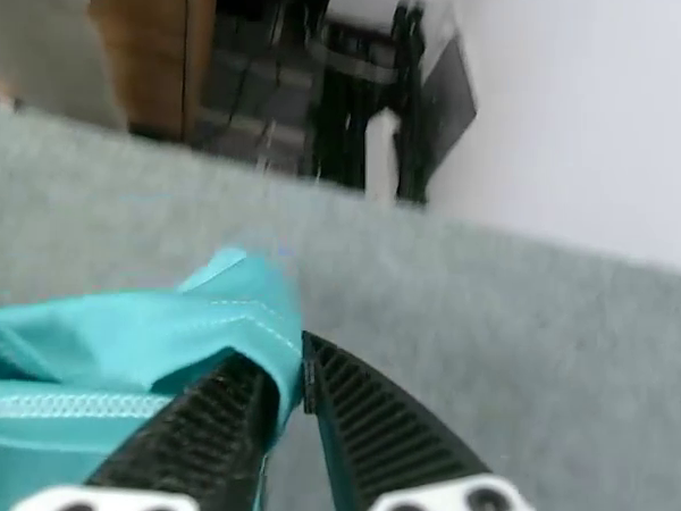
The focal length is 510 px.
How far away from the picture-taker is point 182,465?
3.30 inches

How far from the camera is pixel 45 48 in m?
0.655

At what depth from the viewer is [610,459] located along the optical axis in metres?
0.373

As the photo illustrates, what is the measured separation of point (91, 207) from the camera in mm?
360

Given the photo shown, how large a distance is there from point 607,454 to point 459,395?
115 mm

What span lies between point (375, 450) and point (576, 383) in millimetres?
357

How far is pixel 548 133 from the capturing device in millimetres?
738

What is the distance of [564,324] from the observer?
1.377 feet

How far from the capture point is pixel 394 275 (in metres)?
0.402

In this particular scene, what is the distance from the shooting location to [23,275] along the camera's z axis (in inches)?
13.04

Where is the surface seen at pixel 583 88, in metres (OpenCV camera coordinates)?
(0.316, -0.218, 0.677)

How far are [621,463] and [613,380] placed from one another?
6.2 cm

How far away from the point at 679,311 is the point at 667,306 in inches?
0.42

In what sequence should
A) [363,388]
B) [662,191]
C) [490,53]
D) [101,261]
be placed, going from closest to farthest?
[363,388], [101,261], [662,191], [490,53]

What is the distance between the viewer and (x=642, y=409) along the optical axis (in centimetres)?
40.1

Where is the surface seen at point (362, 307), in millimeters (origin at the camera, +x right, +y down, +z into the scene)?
(16, 38, 382)

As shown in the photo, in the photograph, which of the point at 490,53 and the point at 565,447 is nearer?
the point at 565,447

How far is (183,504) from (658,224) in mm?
604

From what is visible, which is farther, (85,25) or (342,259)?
(85,25)

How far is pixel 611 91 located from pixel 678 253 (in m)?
0.220

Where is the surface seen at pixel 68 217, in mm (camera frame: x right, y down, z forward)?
(-187, -26, 353)

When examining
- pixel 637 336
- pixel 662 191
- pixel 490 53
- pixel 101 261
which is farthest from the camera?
pixel 490 53

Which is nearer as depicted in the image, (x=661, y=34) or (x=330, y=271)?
(x=330, y=271)
